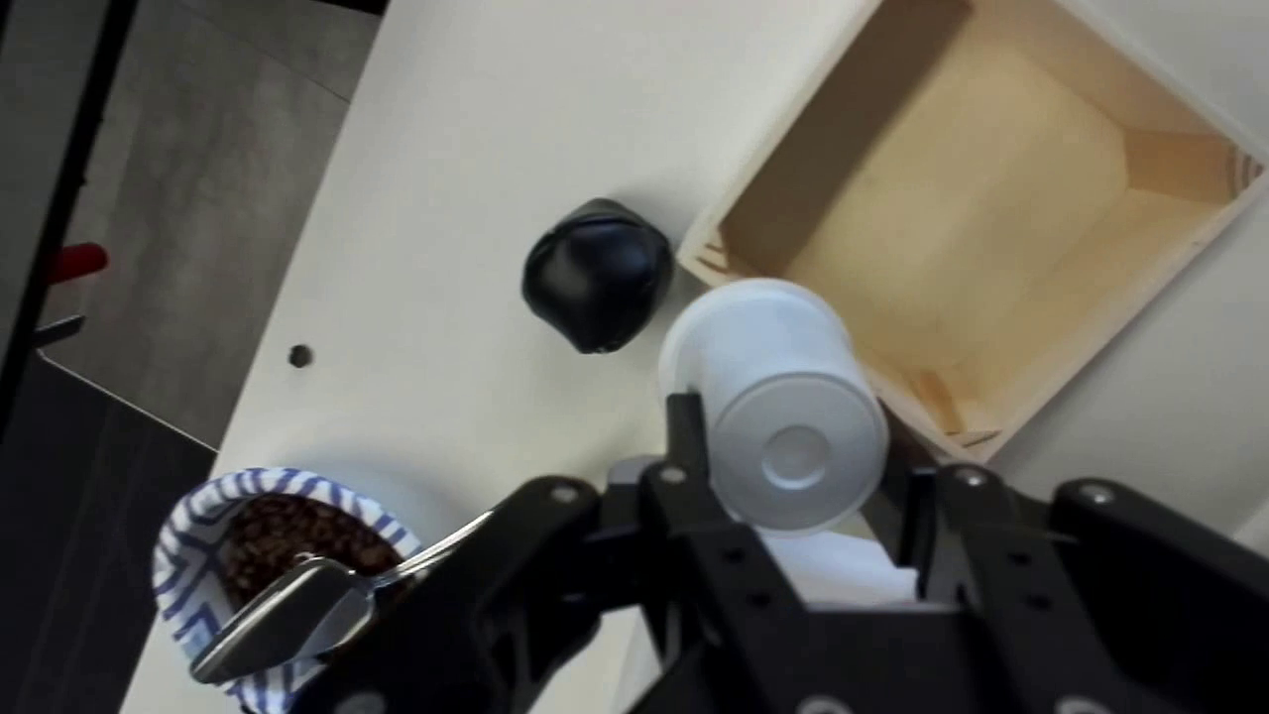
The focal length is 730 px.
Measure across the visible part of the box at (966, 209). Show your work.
Actual size ~ 14.0 cm
Opposite edges: (808, 85), (1119, 328)
Size in pixels = sqrt((1119 - 808)**2 + (328 - 85)**2) = 395 px
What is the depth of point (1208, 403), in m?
0.311
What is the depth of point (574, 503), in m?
0.117
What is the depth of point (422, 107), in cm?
30.2
